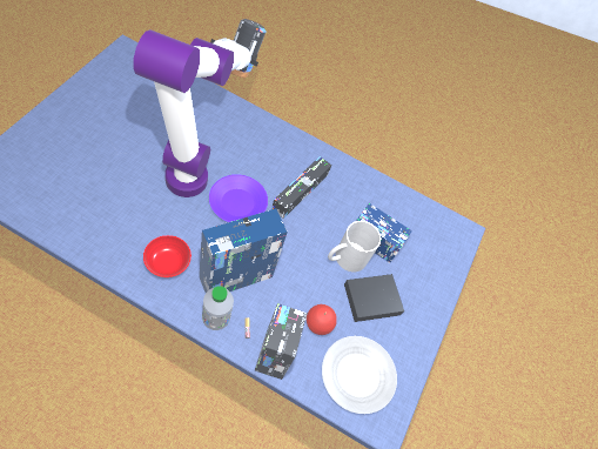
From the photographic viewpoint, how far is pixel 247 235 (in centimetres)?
103.0

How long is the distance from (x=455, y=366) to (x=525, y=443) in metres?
0.318

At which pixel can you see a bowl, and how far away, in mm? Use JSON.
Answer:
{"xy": [167, 256], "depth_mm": 1205}

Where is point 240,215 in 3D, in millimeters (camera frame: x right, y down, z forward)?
(-143, -21, 1296)

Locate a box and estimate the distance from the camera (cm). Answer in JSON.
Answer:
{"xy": [374, 297], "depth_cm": 122.3}

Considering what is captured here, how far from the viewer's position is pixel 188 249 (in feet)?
3.918

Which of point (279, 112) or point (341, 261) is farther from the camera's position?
point (279, 112)

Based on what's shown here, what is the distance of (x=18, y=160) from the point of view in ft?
4.149

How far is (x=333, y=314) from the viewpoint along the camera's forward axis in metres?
1.151

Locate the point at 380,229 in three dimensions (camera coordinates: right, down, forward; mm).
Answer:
(191, 12, 1264)

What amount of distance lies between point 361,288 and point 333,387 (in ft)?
0.766

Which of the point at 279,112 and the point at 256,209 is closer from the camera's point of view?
the point at 256,209

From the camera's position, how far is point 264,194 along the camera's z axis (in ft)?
4.334

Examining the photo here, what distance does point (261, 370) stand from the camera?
1.102 metres

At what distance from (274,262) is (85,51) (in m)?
1.657

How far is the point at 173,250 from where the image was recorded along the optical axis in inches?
47.80

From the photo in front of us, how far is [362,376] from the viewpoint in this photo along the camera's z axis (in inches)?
45.19

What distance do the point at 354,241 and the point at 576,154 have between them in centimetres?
171.6

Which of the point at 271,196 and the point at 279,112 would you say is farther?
the point at 279,112
